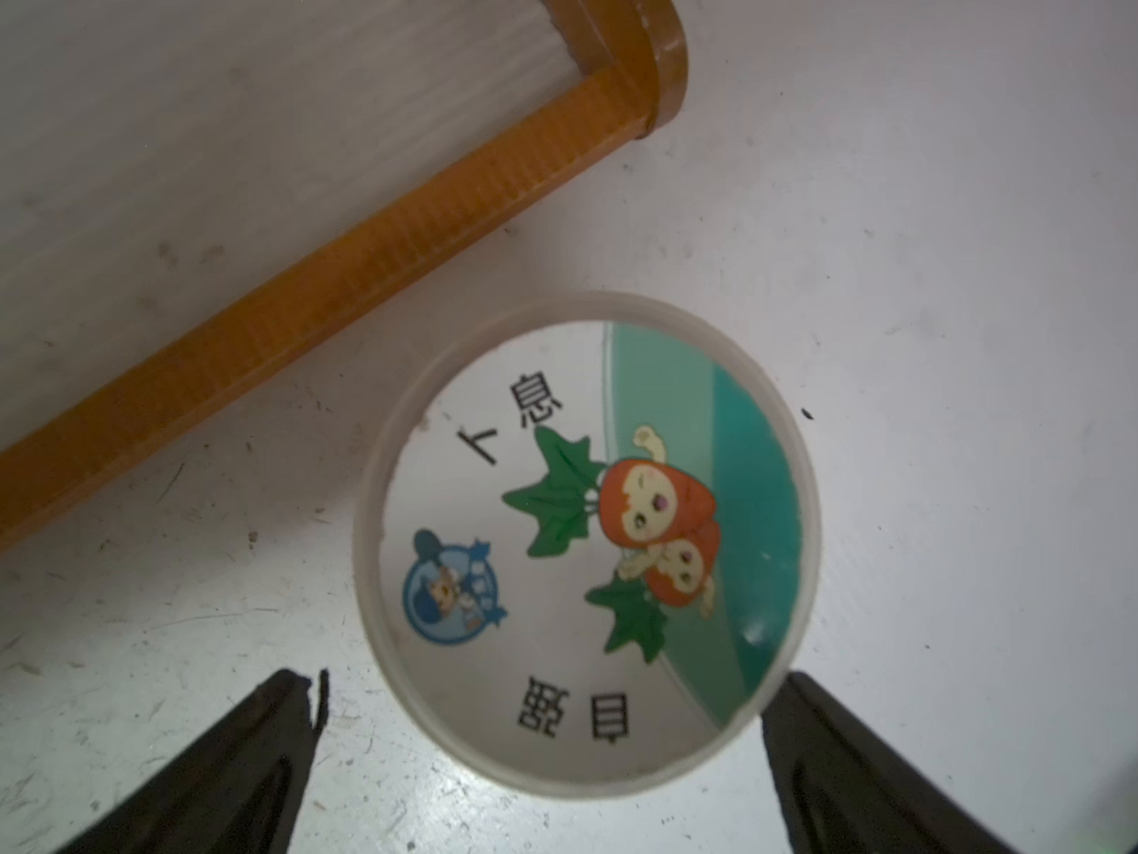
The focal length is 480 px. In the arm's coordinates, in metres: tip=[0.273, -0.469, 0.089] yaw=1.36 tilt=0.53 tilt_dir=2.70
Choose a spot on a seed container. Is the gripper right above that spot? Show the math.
Seed container: at (585, 546)
Going straight down, the gripper lands at: (543, 695)
Offset right in the image ≈ 0.005 m
Offset up in the image ≈ 0.031 m
Image right, in the arm's axes = (cos(yaw), sin(yaw)) = (cos(1.36), sin(1.36)) = (0.209, 0.978)
Image up, in the arm's axes = (-sin(yaw), cos(yaw)) = (-0.978, 0.209)
Move = offset right × image right + offset up × image up = 0.005 × (0.209, 0.978) + 0.031 × (-0.978, 0.209) = (-0.029, 0.011) m
Goal = tip + move = (0.273, -0.469) + (-0.029, 0.011) = (0.244, -0.458) m
Distance to move = √((-0.029)² + 0.011²) = 0.031 m
Lined up (within 0.02 m)? 0.031 ≥ 0.02, so no
